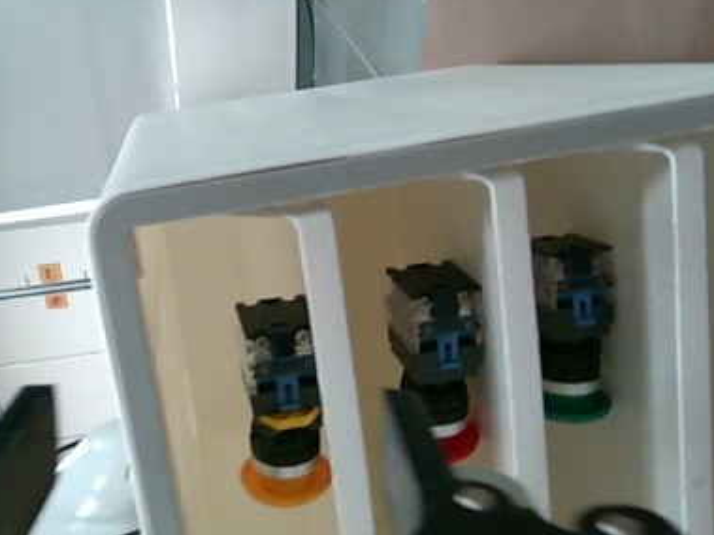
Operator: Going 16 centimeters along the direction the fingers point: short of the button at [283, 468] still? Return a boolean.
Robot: False
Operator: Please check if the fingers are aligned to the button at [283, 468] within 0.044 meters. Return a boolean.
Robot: False
